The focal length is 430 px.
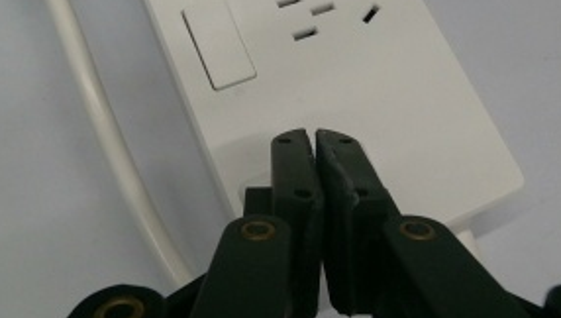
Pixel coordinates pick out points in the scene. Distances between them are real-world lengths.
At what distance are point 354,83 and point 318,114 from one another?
0.016 metres

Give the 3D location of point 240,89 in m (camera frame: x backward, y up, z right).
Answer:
(-0.127, 0.021, -0.012)

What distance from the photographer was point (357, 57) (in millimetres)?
134

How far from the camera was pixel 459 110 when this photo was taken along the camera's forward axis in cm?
13.2

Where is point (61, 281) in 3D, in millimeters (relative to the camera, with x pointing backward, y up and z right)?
(-131, -38, -67)

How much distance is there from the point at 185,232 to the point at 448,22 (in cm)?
13.0

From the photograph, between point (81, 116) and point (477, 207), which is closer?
point (477, 207)

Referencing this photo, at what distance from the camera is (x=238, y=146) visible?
0.122 metres

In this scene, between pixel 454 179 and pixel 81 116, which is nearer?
pixel 454 179

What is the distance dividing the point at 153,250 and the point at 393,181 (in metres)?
0.070

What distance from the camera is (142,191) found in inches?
4.67

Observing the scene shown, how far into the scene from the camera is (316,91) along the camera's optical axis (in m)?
0.129

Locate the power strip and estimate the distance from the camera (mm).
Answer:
[338,55], 134 mm

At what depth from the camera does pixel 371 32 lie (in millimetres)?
137

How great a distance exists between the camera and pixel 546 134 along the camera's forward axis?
6.29 inches

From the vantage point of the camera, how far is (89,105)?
0.392 feet

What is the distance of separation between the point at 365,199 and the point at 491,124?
0.076m
